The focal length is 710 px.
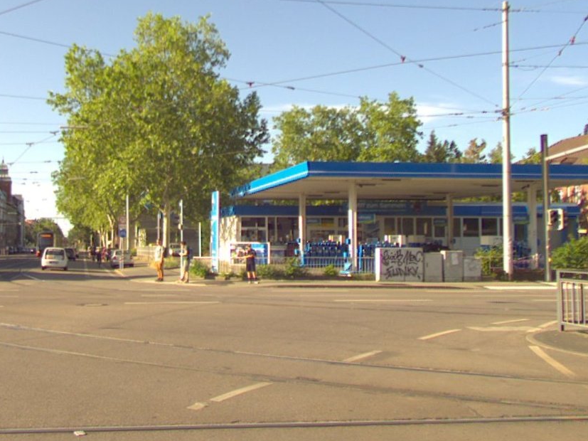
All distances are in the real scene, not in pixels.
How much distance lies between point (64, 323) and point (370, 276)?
24423mm

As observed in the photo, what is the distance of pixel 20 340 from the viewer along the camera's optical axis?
1115cm

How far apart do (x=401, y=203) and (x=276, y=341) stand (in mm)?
41125

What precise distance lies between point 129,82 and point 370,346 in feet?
121

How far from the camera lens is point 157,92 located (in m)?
48.2

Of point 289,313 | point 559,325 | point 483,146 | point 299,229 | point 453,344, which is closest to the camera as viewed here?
point 453,344

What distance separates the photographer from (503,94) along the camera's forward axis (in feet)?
111

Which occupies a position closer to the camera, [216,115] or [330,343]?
[330,343]

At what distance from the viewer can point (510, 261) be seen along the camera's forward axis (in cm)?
3349

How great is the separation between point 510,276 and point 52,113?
33.7 metres

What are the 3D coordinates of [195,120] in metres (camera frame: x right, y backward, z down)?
(-6.44, -45.79, -6.33)

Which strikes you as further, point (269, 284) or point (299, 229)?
point (299, 229)

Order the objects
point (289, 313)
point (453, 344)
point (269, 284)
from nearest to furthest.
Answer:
1. point (453, 344)
2. point (289, 313)
3. point (269, 284)

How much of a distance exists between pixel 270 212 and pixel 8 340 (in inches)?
1533

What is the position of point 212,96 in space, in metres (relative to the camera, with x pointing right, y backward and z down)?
(-5.34, -46.05, -7.87)

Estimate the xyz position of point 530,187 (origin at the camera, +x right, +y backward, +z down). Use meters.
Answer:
(11.68, -39.43, -1.65)

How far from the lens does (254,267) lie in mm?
29661

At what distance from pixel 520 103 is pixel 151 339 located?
26.1 m

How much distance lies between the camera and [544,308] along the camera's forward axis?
64.9ft

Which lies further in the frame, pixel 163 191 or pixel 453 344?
pixel 163 191

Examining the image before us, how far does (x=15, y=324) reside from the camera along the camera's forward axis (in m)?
13.5

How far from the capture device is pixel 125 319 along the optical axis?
14.5m

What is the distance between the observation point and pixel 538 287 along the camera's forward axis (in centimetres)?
3351
